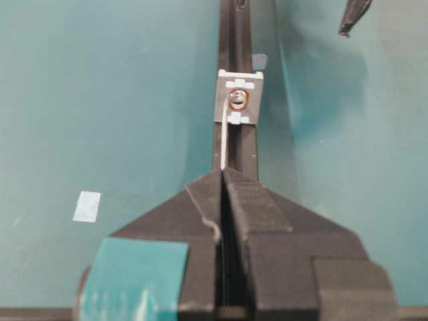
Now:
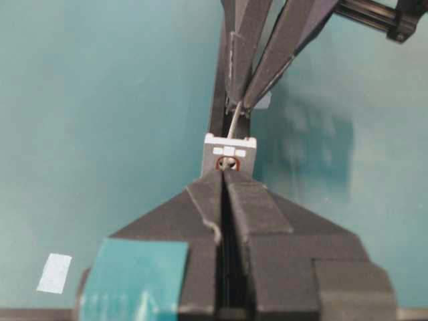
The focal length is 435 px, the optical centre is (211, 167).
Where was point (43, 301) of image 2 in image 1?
[79, 229]
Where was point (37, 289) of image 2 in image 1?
[73, 219]
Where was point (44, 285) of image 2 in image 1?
[78, 216]
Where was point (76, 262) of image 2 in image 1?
[105, 198]
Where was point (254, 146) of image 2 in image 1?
[261, 78]
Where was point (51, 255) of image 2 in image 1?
[82, 192]
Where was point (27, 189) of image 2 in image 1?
[55, 140]
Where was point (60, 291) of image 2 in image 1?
[93, 220]
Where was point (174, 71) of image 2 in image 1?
[178, 42]
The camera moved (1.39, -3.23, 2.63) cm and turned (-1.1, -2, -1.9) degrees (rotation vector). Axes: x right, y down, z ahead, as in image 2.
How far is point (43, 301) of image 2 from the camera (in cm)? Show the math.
Same point in image 1: (79, 229)
Lens distortion: small
Without the rotation = (79, 229) rotated by (1.1, 2, 1.9) degrees = (94, 216)
Shift in y = 216 − 301 = -85 px
Pixels from centre = 216 − 167 = 49 px
Depth = (focal length × move down − pixels from centre × move ahead) / shift = (435 × (-3.23) − 49 × 2.63) / (-85) = (-1405.05 − 128.87) / (-85) = -1533.92 / (-85) = 18.0 cm
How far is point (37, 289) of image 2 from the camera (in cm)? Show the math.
Same point in image 1: (73, 219)
Lens distortion: small
Without the rotation = (73, 219) rotated by (1.1, 2, 1.9) degrees = (88, 206)
Shift in y = 206 − 289 = -83 px
Pixels from centre = 206 − 167 = 39 px
Depth = (focal length × move down − pixels from centre × move ahead) / shift = (435 × (-3.23) − 39 × 2.63) / (-83) = (-1405.05 − 102.57) / (-83) = -1507.62 / (-83) = 18.2 cm
